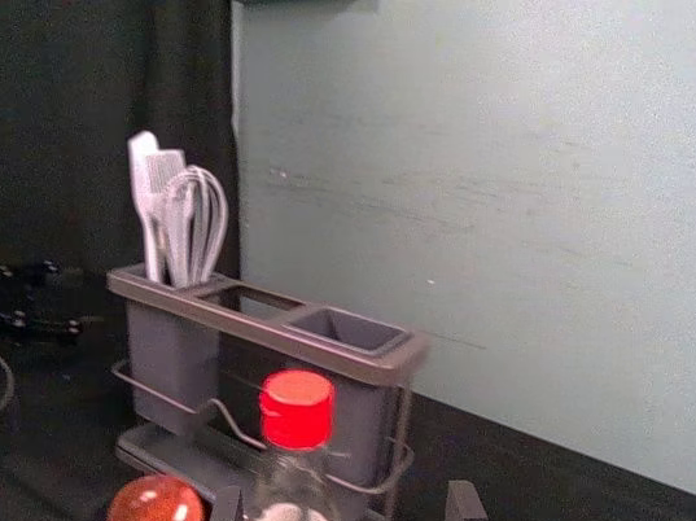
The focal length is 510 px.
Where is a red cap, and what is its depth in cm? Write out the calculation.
Location: (294, 398)
Opposite edges: (297, 370), (297, 449)
Span in pixels = 449 − 370 = 79 px
True span ≈ 3.4 cm
Depth = focal length × true span ÷ span in pixels = 510 × 3.4 ÷ 79 = 21.9 cm
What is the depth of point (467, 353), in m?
0.847
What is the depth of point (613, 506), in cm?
41.8
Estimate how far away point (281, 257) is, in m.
1.020
